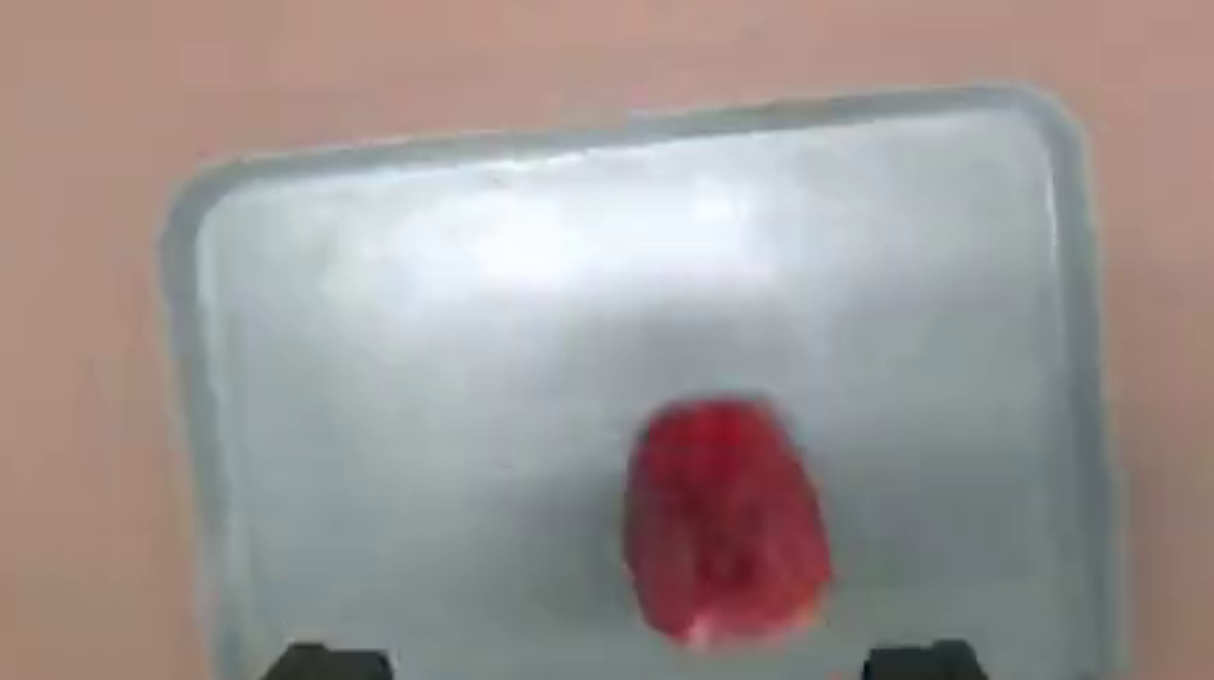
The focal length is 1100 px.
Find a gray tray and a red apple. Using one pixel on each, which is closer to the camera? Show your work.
Gray tray: at (357, 311), depth ≈ 41.6 cm
Red apple: at (724, 517), depth ≈ 36.1 cm
Comparison: 36.1 < 41.6
Answer: red apple
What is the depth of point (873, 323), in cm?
42.0
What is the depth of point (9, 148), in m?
0.409
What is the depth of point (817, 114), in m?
0.415
